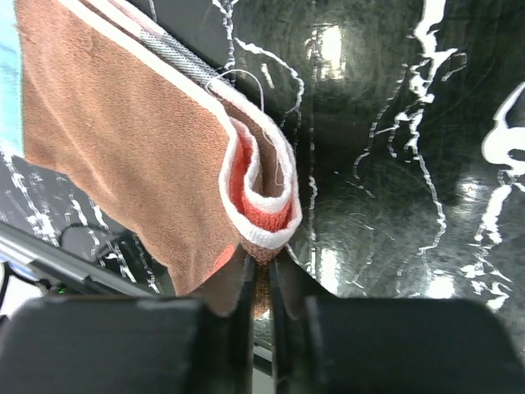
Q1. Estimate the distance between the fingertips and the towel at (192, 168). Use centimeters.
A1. Approximately 6.0 centimeters.

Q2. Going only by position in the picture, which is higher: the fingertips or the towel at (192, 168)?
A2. The towel at (192, 168).

